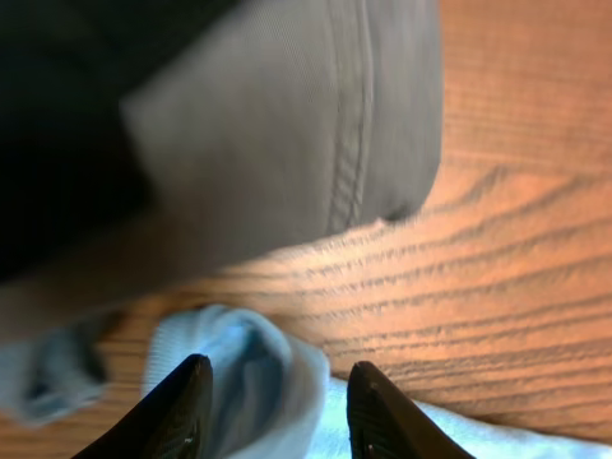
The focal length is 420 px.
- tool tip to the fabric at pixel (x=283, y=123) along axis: 2.4 cm
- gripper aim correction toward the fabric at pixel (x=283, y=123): 0.1 cm right and 5.3 cm up
